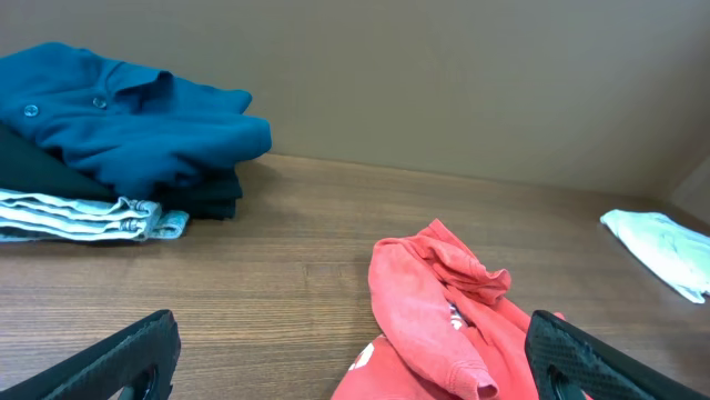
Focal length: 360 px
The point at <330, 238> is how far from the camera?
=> Looks like 44.0 cm.
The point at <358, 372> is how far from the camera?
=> Looks like 26.8 cm.
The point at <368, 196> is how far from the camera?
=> Looks like 55.9 cm.
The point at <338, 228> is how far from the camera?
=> Looks like 46.3 cm.
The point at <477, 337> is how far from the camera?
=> Looks like 31.5 cm.
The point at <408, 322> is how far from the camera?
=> Looks like 29.7 cm.
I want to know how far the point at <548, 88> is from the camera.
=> About 64.7 cm from the camera.
